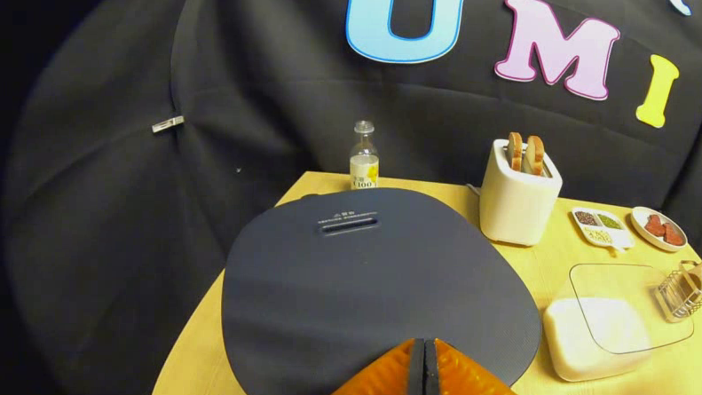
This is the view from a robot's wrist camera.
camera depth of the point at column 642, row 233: 0.43 m.
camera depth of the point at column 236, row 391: 0.25 m.
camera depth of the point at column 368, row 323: 0.16 m.
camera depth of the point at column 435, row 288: 0.18 m.
